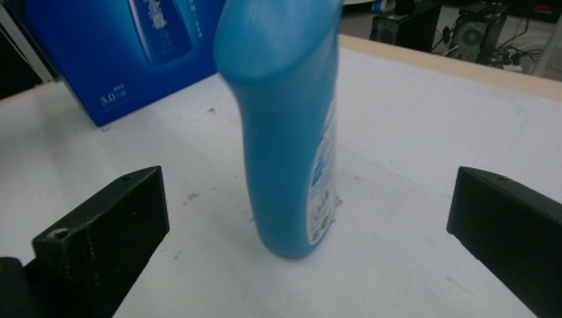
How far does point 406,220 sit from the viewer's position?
0.220 metres

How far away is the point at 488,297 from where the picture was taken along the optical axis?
17.4 centimetres

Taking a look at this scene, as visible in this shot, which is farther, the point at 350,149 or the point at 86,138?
the point at 86,138

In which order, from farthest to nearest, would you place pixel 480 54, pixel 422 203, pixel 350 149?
pixel 480 54
pixel 350 149
pixel 422 203

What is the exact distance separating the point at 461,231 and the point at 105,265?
0.099 metres

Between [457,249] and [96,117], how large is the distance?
40.5 cm

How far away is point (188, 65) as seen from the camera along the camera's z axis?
0.412 meters

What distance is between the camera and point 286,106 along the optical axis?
0.420ft

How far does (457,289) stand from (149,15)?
40.9cm

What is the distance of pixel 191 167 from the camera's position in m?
0.293

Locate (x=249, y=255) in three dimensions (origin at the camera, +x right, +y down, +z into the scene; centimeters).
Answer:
(-2.3, 7.2, 21.3)

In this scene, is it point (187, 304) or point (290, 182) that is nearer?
point (290, 182)

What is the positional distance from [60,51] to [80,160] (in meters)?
0.120

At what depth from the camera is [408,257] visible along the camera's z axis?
7.82 inches

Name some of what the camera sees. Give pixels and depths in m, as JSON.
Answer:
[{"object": "bottle", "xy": [285, 125], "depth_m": 0.134}]

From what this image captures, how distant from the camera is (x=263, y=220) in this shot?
7.17 inches

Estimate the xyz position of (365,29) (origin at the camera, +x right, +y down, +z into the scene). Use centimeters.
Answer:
(64.9, -98.7, 219.9)

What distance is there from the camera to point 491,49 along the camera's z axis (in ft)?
4.942
